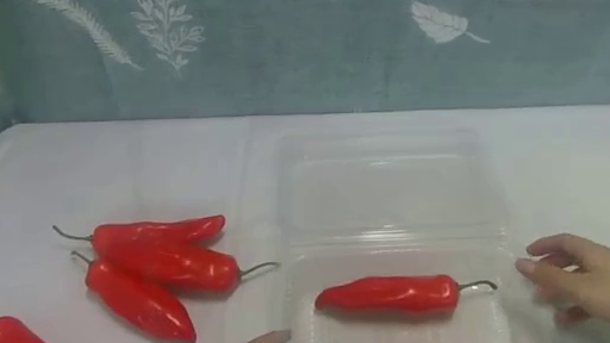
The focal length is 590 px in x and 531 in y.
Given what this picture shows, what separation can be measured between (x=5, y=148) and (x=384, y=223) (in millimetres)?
462

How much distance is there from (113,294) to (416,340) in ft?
0.90

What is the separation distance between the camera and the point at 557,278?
0.48 m

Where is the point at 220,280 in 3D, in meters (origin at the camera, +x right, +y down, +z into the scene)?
(-0.077, 0.109, 0.560)

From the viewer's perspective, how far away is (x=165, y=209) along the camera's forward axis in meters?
0.63

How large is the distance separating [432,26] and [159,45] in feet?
1.00

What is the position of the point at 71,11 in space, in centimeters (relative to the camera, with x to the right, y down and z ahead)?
(-24.6, -18.9, 61.5)

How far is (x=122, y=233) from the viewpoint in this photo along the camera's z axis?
58.4 centimetres

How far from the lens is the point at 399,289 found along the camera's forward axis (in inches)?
21.70

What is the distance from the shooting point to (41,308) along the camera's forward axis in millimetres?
560

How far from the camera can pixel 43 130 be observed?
74.5cm

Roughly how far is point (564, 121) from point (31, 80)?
64.2cm

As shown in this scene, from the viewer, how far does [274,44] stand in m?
0.65

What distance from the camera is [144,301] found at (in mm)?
546

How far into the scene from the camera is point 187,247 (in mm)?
574

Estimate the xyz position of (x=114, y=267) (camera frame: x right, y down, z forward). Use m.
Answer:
(-0.173, 0.095, 0.562)

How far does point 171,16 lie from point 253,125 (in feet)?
0.58
